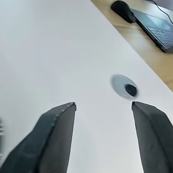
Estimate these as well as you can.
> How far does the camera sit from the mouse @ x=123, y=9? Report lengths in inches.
approx. 19.2 in
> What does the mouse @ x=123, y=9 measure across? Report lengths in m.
approx. 0.045 m
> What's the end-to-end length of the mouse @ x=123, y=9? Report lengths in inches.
approx. 3.5 in
